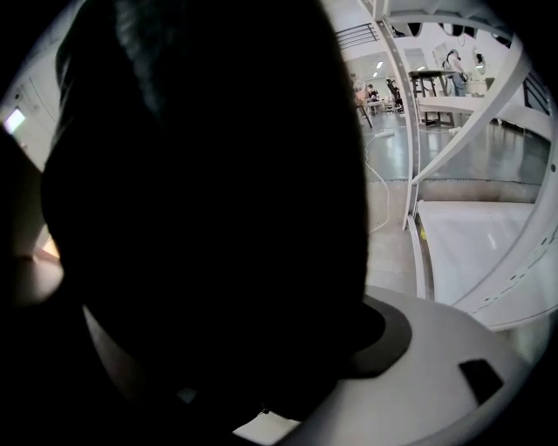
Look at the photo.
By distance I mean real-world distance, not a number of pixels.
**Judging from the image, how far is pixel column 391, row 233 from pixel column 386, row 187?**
I'd say 10.9 inches.

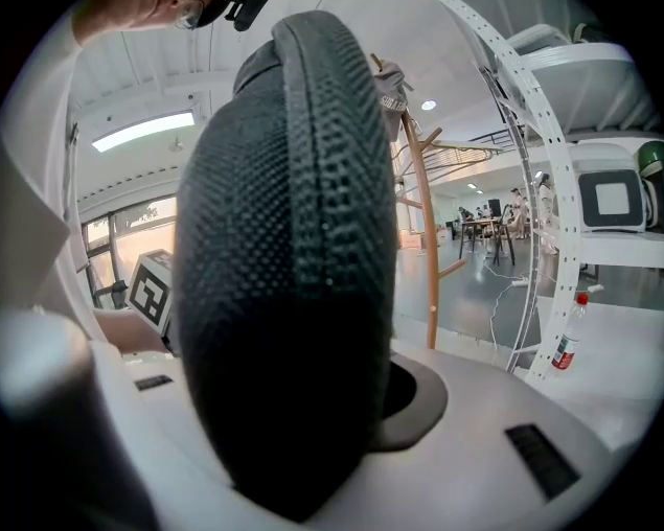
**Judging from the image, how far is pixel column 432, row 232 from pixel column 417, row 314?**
I'd say 49.9 inches.

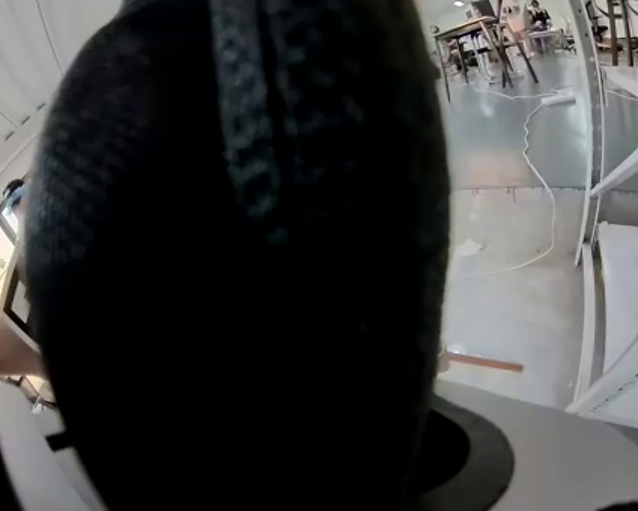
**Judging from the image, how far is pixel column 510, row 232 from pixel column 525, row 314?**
I'd say 13.4 inches.

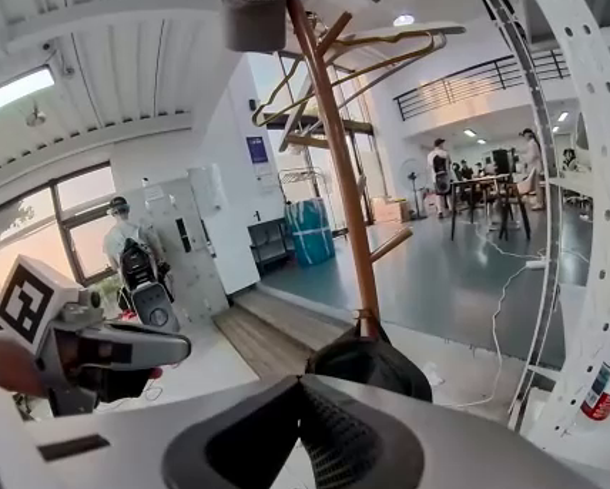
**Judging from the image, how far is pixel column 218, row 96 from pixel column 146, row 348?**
I'd say 129.2 inches.

